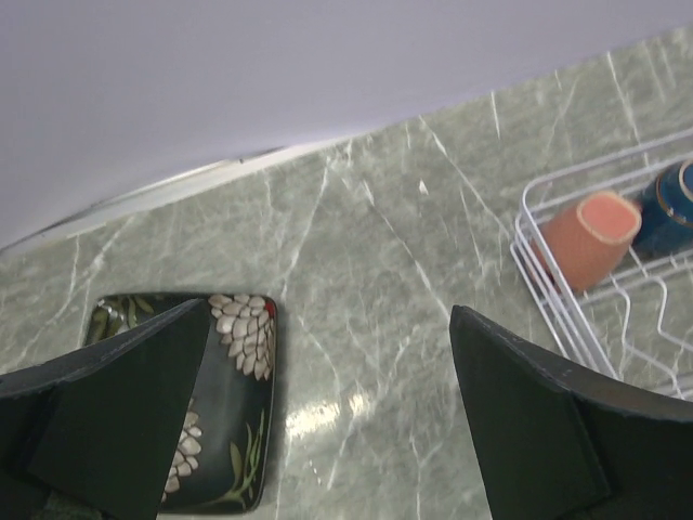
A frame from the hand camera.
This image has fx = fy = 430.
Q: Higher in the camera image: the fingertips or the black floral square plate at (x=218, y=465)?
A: the fingertips
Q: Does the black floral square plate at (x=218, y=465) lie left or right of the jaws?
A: left
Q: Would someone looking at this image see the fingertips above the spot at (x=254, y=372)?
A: yes
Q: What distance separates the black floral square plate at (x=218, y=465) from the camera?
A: about 37.6cm
